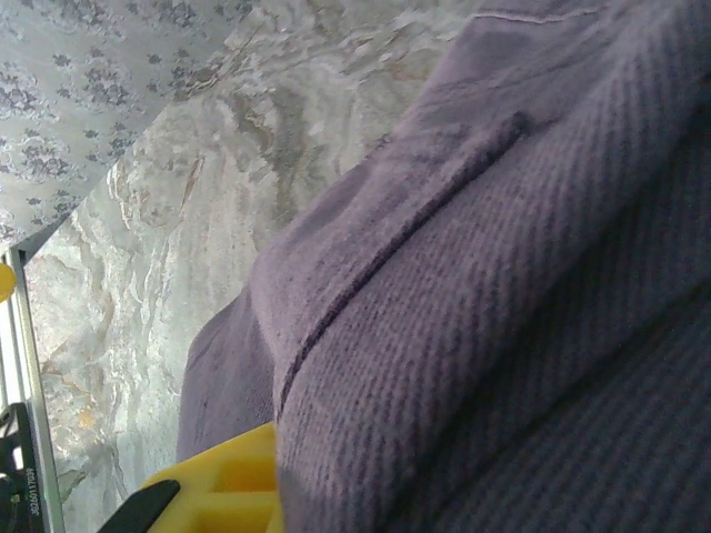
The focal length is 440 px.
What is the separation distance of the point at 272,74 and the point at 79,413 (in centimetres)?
36.0

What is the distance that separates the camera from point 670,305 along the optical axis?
0.063 metres

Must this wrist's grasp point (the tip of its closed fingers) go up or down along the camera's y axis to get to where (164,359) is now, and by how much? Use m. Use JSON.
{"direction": "down", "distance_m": 0.042}

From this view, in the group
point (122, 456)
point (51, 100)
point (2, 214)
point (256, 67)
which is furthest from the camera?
point (2, 214)

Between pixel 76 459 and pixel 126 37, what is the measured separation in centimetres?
41.4

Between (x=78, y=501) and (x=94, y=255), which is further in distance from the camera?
(x=94, y=255)

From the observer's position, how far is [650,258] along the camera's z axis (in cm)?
6.6

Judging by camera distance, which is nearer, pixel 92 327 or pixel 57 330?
pixel 92 327

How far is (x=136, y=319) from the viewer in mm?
395

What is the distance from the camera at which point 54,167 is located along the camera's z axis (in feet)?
1.656

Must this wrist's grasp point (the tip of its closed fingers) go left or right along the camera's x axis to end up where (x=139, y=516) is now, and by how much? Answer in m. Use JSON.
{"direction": "left", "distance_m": 0.029}

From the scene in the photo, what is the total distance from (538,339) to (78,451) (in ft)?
1.497

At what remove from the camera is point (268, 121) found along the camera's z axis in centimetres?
37.6

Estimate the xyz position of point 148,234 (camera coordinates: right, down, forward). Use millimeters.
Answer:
(-202, -31, 417)

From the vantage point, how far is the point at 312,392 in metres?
0.069

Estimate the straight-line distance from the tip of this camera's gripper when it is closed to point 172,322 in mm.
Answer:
320

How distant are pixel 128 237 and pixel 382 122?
0.284m

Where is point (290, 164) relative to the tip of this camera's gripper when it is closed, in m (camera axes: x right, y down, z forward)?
(-0.055, -0.118, 0.257)

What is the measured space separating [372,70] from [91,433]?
0.396m

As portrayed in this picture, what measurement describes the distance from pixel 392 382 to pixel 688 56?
0.071 m

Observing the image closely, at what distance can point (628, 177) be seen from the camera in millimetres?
67

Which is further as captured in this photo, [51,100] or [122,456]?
[51,100]

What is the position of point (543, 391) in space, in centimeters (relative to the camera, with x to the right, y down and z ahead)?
(2.6, 1.8, 6.1)

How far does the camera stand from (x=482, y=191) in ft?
0.260

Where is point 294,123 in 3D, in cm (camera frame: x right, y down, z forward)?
(-5.1, -11.9, 35.9)

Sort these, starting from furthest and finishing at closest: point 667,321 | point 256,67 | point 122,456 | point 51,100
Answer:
point 51,100, point 256,67, point 122,456, point 667,321

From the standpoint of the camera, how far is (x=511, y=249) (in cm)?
6.6
